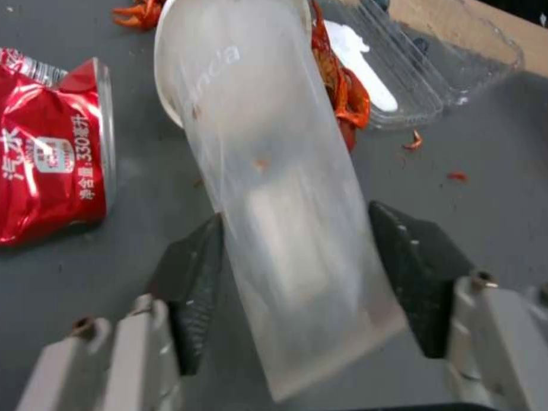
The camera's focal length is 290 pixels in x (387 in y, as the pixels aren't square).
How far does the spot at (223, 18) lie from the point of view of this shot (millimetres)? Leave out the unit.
117

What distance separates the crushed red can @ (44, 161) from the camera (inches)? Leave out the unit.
4.3

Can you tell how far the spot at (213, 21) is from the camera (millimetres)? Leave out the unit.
119

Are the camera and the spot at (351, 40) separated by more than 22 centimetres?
Yes.

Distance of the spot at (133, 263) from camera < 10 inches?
Yes.

